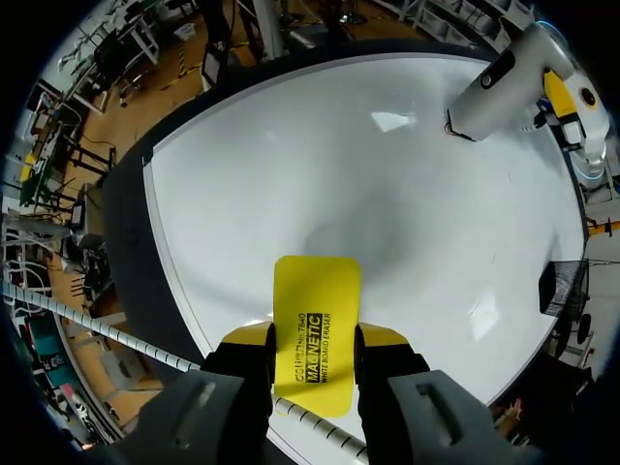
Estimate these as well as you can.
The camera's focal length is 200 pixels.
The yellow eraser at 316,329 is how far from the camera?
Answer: Close to 100 millimetres.
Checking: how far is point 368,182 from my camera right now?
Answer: Depth: 182 millimetres.
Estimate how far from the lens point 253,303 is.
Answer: Estimated at 175 millimetres.
